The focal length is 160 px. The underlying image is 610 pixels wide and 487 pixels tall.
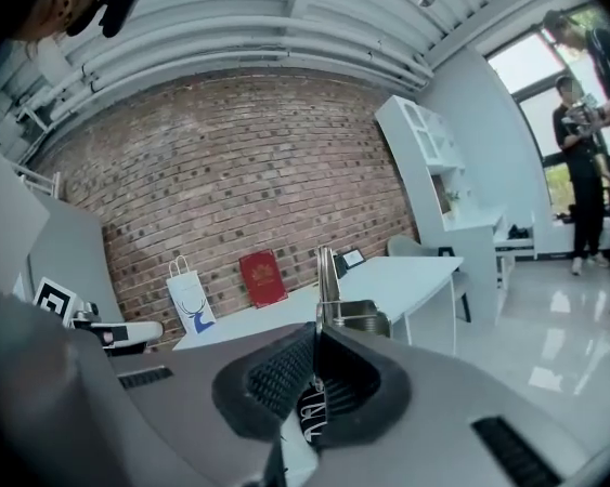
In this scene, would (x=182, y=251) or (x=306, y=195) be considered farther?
(x=306, y=195)

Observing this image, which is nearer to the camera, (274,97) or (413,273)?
(413,273)

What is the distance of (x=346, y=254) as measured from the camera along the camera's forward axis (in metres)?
1.00

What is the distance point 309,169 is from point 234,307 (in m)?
0.94

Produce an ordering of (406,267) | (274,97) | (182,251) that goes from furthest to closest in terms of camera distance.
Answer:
(274,97) → (182,251) → (406,267)

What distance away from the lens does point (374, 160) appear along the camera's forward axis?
1174 millimetres

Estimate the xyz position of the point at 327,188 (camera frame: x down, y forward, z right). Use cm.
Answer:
(-35.8, 103.0, 14.6)

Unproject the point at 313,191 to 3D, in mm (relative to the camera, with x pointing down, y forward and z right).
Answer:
(-331, 1001, 52)

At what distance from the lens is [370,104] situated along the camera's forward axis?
124.8cm

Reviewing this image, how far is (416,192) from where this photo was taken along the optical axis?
42.52 inches

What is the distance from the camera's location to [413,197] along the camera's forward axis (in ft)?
3.68

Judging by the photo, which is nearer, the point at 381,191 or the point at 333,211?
the point at 333,211

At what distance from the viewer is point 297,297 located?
77.6 centimetres

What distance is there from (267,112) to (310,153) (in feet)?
1.43

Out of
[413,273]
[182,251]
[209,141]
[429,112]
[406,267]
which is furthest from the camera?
[429,112]

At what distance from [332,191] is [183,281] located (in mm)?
974

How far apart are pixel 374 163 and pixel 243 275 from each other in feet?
4.04

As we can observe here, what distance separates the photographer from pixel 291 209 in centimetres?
95.2

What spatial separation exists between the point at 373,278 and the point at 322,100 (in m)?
1.41

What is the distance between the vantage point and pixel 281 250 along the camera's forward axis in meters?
0.92

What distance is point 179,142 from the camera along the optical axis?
0.78 m

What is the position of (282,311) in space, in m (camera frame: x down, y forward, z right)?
(0.286, 0.659, -0.098)

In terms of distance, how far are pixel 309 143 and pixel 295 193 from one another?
15.56 inches
